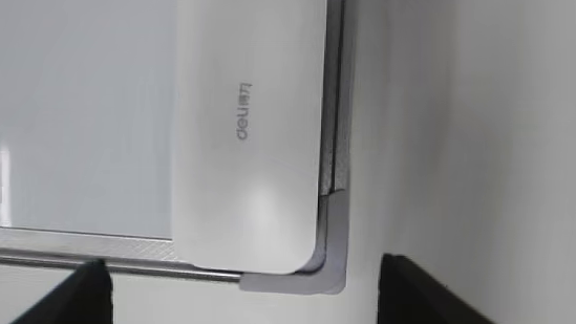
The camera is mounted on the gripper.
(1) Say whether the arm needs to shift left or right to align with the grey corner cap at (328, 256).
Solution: right
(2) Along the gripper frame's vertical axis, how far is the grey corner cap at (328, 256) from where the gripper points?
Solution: down: 4.9 cm
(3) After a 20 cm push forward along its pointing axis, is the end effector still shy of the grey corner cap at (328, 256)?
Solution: no
